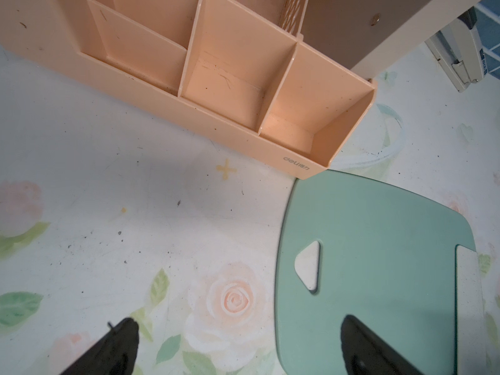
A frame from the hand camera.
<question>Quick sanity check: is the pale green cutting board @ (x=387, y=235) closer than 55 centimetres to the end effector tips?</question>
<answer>yes</answer>
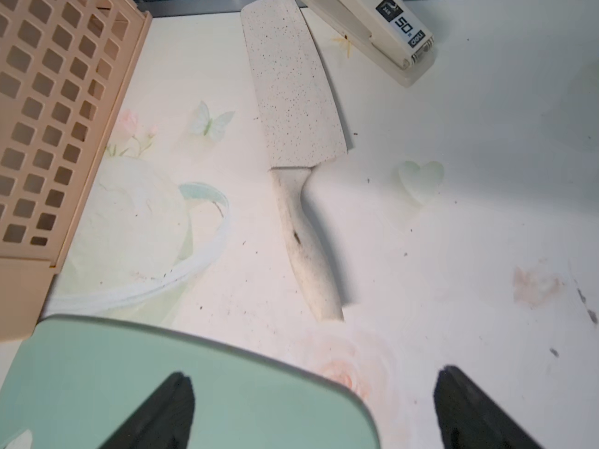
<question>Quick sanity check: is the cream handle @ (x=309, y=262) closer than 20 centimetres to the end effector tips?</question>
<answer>yes</answer>
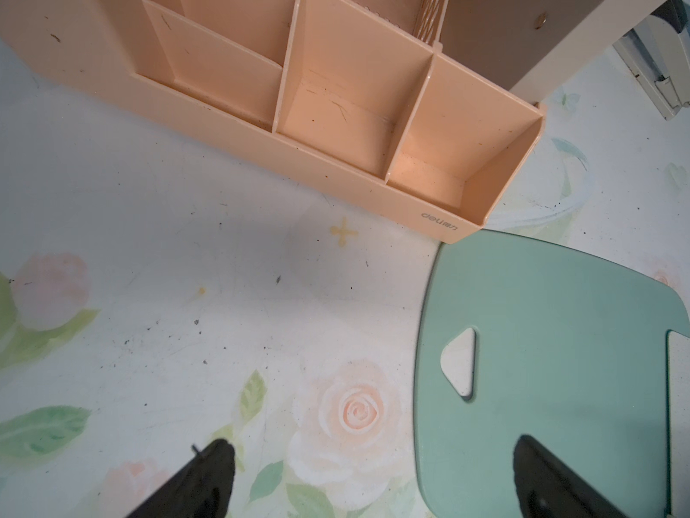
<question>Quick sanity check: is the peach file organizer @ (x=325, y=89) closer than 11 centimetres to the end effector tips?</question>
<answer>no</answer>
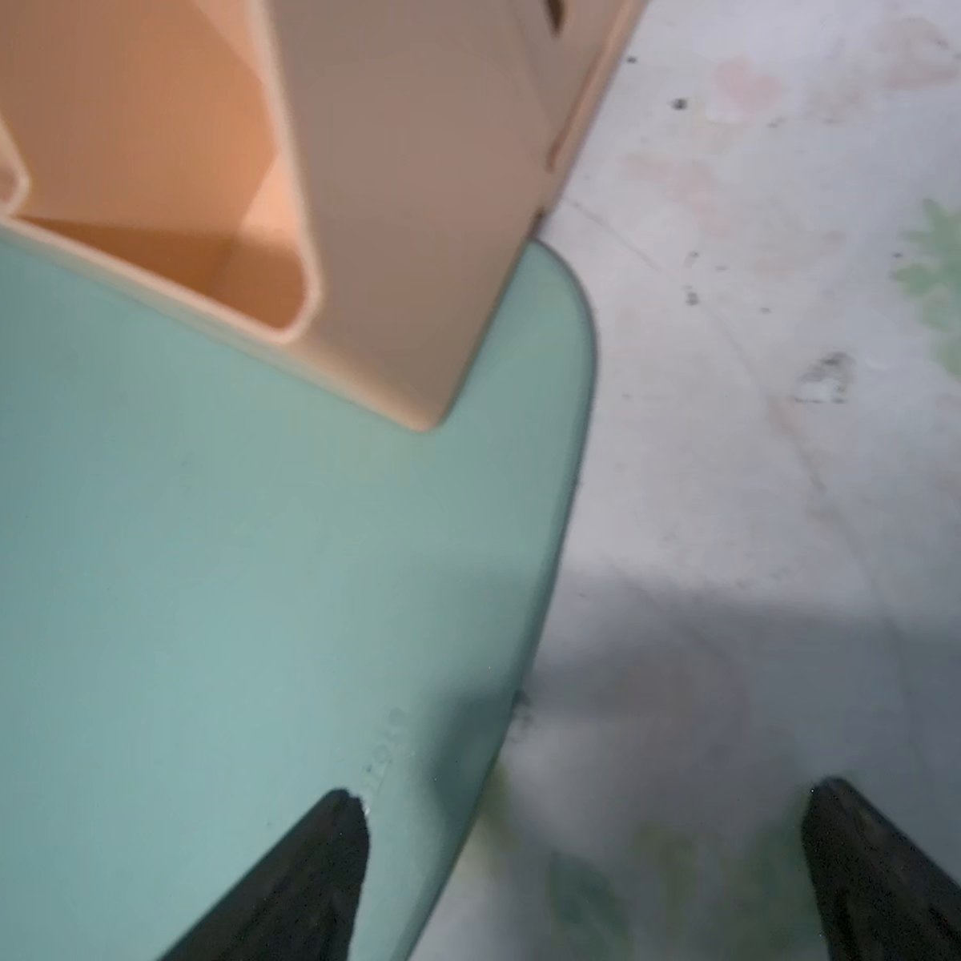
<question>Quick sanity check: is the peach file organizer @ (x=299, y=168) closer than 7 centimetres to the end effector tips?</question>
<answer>no</answer>
